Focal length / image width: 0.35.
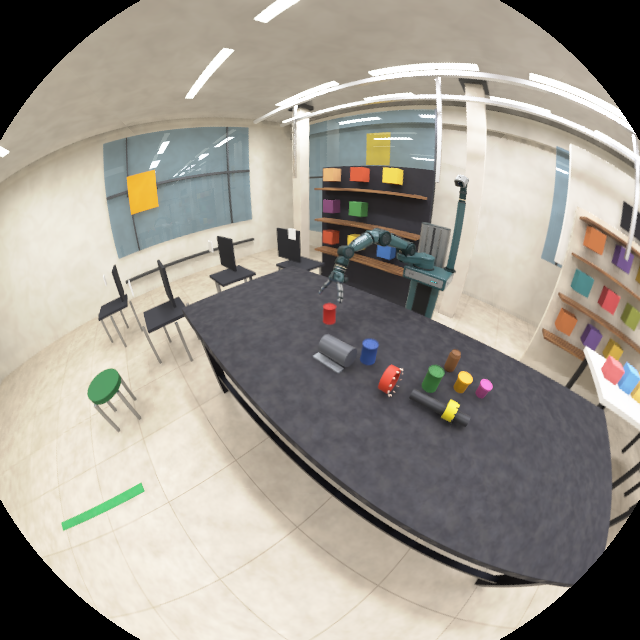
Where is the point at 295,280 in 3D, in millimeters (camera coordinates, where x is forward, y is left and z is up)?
(1601, 180, 290)

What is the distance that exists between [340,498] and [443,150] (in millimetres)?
4422

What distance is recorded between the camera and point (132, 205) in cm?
247.9

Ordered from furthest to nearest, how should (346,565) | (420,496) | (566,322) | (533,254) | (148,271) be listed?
(148,271) → (533,254) → (566,322) → (346,565) → (420,496)

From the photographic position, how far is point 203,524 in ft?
2.543

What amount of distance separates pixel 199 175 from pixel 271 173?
1784 mm

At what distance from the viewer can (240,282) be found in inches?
140.24

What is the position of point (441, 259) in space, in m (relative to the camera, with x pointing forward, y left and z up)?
(1.259, -0.794, 0.395)

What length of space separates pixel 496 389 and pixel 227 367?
1173mm

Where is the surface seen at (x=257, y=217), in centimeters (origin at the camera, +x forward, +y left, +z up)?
(463.5, 145.7, 238.9)

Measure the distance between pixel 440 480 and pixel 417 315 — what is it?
0.926 meters

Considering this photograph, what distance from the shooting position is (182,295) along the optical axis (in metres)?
3.214

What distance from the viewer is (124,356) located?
6.308 ft

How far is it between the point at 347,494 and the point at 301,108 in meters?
5.125

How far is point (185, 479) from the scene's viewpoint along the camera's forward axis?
100.6cm

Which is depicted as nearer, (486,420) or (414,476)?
(414,476)

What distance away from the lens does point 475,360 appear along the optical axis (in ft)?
2.872

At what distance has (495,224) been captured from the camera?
245.2cm

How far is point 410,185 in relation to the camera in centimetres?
199.3

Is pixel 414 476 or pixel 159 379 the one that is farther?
pixel 159 379

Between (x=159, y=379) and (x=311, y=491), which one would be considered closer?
(x=311, y=491)

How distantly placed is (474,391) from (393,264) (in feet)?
7.042

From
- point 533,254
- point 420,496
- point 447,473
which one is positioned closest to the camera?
point 420,496
